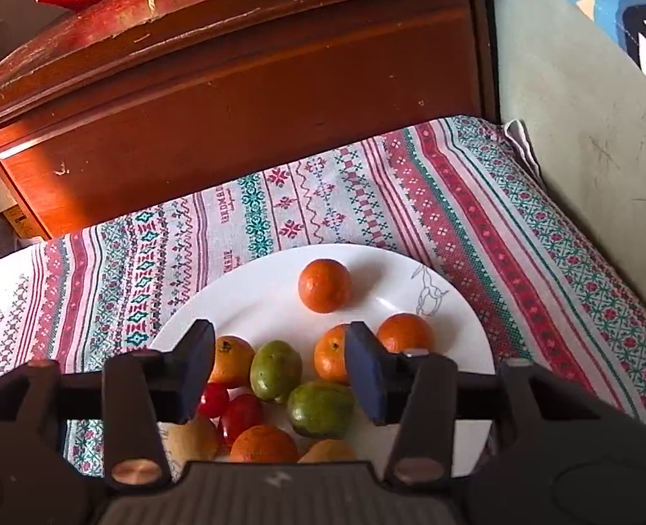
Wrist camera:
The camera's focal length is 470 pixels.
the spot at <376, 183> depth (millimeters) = 361
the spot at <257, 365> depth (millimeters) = 242
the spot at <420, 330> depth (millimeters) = 235
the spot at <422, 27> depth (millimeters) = 321
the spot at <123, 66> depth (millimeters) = 298
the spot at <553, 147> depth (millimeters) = 307
